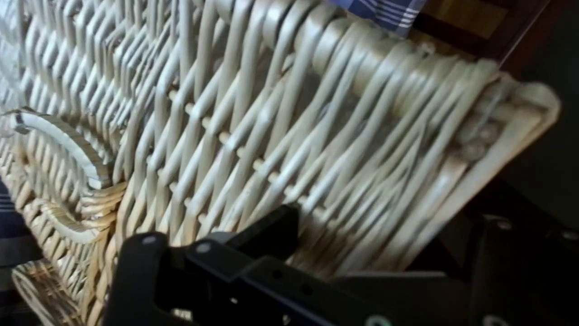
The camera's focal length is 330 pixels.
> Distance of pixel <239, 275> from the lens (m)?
0.09
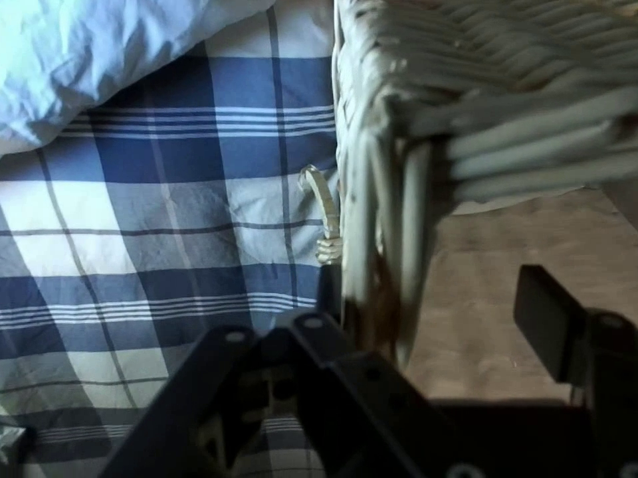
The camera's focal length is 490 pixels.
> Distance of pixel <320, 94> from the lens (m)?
0.59
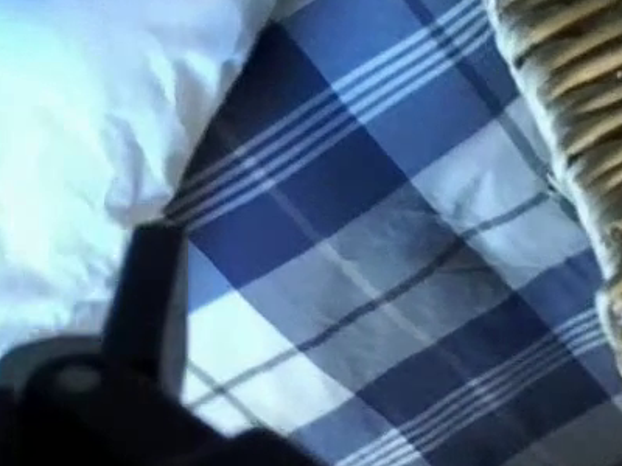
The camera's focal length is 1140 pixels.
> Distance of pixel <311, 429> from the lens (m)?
0.95
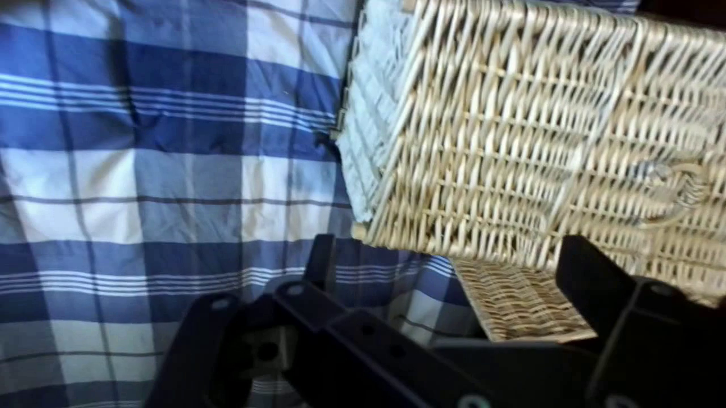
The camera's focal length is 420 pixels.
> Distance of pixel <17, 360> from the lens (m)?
0.72
